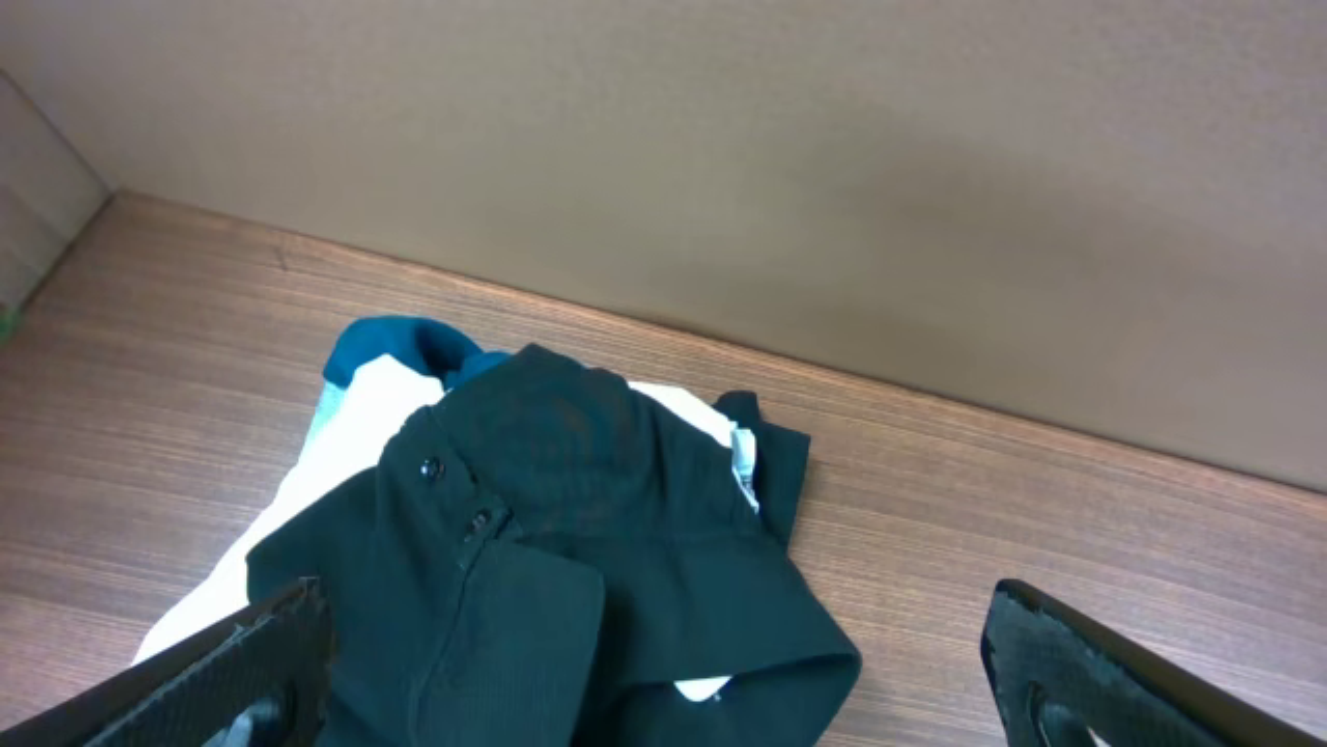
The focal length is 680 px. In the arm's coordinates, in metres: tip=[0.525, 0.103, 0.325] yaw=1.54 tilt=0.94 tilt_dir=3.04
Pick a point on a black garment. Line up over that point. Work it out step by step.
Black garment: at (554, 569)
Going straight down, the gripper lands at: (611, 682)
Error right in the picture ≈ -0.023 m
Error up in the picture ≈ 0.036 m
Picture right, in the arm's axes = (cos(yaw), sin(yaw)) = (cos(1.54), sin(1.54)) = (0.031, 1.000)
Picture up, in the arm's axes = (-sin(yaw), cos(yaw)) = (-1.000, 0.031)
Move = error right × picture right + error up × picture up = -0.023 × (0.031, 1.000) + 0.036 × (-1.000, 0.031) = (-0.037, -0.022) m
Goal = tip + move = (0.525, 0.103) + (-0.037, -0.022) = (0.488, 0.081) m
Length of the move = √((-0.037)² + (-0.022)²) = 0.043 m
Already lined up (within 0.02 m)? 0.043 ≥ 0.02, so no
